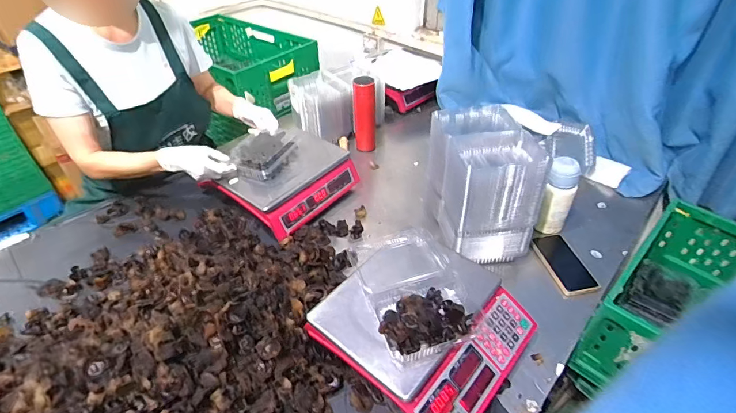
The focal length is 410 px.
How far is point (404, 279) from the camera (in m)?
0.704
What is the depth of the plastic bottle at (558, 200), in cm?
91.9
